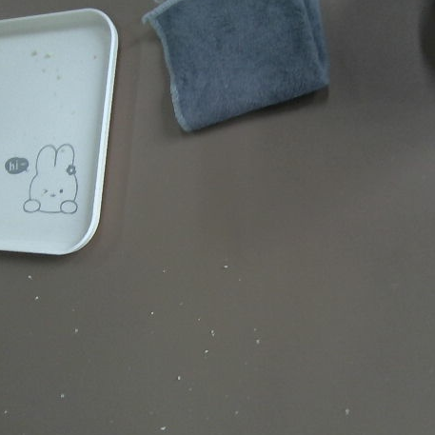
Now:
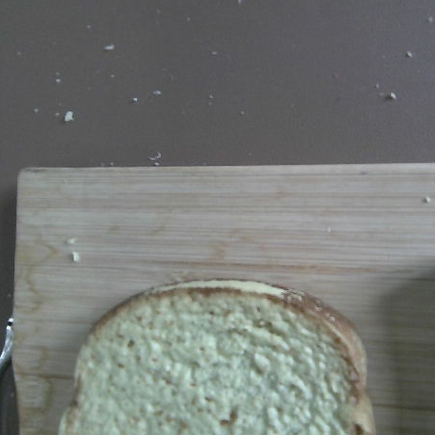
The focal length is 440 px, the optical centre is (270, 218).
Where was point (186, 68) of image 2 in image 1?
out of view
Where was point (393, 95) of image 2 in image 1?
out of view
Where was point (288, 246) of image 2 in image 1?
out of view
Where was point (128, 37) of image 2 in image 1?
[171, 425]
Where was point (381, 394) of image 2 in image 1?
out of view
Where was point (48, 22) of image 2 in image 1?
[126, 406]
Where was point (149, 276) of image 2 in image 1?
out of view
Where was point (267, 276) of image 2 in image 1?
out of view
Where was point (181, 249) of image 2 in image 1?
out of view
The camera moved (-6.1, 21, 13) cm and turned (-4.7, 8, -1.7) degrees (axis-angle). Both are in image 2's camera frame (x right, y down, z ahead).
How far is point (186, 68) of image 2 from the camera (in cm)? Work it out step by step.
Same point in image 1: out of view, so can't triangulate
Depth by eye: about 19.5 cm
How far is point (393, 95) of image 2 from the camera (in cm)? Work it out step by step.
Same point in image 1: out of view, so can't triangulate
Depth by eye: about 17.9 cm
